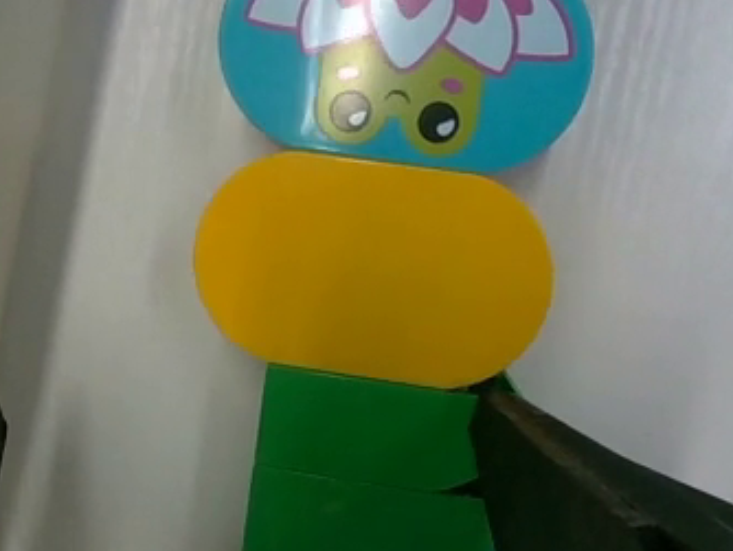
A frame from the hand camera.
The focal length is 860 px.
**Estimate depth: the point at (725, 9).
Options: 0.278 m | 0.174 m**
0.174 m

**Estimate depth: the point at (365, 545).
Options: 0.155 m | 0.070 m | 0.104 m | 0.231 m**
0.155 m

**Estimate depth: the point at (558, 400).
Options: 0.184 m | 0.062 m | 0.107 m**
0.184 m

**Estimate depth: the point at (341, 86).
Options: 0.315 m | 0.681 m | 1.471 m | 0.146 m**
0.146 m

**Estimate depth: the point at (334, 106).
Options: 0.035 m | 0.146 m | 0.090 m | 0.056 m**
0.146 m

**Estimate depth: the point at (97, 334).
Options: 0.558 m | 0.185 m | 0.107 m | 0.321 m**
0.185 m

